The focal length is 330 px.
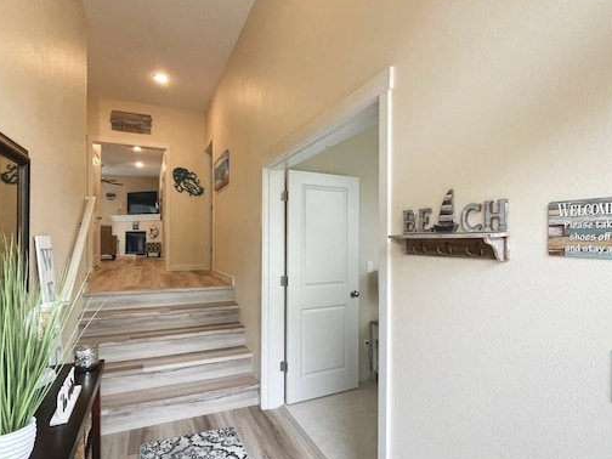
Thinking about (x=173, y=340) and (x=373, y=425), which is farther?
(x=173, y=340)

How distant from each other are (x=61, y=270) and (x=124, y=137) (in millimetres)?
3546

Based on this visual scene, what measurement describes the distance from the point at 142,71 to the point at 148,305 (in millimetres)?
2927

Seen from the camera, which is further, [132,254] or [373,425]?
[132,254]

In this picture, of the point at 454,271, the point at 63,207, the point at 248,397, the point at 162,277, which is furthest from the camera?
the point at 162,277

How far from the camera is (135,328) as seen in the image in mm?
3218

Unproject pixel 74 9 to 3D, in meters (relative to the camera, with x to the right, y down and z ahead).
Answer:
(-1.88, -1.78, 2.72)

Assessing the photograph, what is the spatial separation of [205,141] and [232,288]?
293cm

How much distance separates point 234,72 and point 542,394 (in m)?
3.85

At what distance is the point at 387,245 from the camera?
139 cm

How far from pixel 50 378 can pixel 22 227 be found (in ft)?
2.50

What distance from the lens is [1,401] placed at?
2.86 ft

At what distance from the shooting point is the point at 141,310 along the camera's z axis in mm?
3419

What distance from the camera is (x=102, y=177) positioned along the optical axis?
10591mm

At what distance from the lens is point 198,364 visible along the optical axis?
9.64 ft

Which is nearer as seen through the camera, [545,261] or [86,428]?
[545,261]

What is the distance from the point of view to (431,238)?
43.8 inches

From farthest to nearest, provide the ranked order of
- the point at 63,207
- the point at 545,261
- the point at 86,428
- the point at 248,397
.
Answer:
1. the point at 248,397
2. the point at 63,207
3. the point at 86,428
4. the point at 545,261

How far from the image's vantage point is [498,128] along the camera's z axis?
979 mm

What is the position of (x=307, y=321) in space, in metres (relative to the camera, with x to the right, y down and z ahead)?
(0.01, 0.81, 2.92)

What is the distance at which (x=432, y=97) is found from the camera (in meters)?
1.19

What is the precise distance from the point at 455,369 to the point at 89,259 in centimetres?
431

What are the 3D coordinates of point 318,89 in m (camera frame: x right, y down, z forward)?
(0.07, -0.80, 1.95)
